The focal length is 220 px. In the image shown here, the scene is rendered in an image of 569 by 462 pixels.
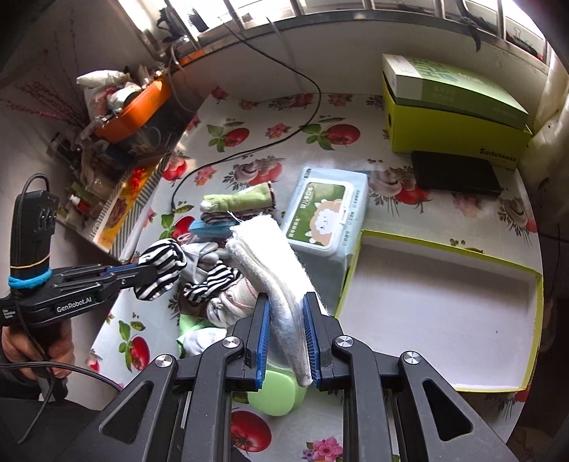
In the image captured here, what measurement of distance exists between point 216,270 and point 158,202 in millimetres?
284

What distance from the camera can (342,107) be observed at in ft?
1.416

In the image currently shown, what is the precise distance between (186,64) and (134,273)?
1.914 feet

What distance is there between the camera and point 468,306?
0.613ft

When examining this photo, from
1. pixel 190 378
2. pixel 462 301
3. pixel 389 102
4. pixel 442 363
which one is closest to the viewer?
pixel 190 378

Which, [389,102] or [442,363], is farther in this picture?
[389,102]

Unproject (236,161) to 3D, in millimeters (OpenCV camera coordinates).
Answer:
(-101, -146, 439)

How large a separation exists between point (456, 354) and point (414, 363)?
0.688 feet

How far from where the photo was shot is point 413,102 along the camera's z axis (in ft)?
0.770

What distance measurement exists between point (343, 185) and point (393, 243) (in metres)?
0.092

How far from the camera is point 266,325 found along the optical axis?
93mm

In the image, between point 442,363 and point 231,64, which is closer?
point 442,363

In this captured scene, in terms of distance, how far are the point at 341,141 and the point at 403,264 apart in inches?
9.82

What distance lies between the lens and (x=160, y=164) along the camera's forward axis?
0.520m

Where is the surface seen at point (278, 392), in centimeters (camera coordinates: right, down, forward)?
(-0.6, 15.1, 16.8)

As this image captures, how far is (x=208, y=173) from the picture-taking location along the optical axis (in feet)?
1.479

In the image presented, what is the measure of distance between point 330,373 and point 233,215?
277 mm

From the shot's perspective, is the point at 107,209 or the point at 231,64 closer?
the point at 231,64

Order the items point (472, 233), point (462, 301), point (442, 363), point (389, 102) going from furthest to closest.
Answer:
1. point (389, 102)
2. point (472, 233)
3. point (462, 301)
4. point (442, 363)

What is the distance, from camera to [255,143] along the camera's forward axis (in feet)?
1.482

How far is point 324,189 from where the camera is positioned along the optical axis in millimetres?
255

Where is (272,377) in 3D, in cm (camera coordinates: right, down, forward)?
(-1.2, 13.9, 17.7)

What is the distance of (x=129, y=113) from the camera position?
414mm
